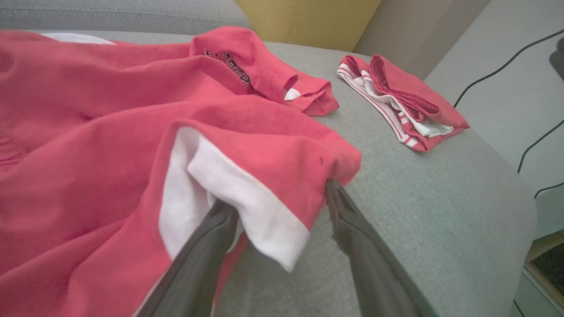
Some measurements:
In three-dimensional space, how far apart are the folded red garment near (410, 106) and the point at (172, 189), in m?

0.294

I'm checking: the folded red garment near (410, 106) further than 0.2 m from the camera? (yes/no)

yes

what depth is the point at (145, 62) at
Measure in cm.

14.2

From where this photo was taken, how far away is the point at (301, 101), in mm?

214

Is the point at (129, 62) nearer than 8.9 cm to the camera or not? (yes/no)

no

